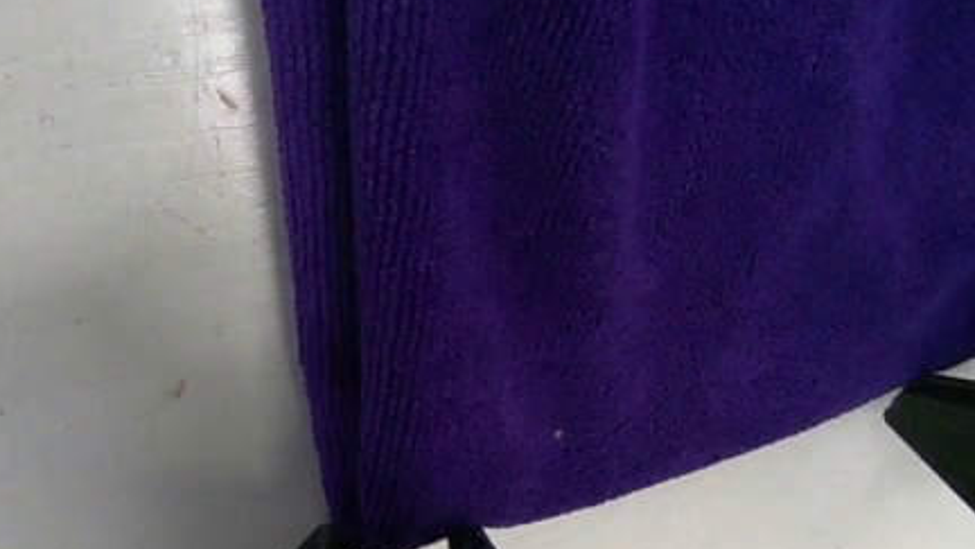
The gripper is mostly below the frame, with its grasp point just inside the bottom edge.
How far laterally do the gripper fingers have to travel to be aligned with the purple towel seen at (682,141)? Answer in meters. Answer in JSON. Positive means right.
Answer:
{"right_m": 0.044}
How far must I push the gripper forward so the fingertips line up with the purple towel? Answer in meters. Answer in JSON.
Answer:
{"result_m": 0.037}
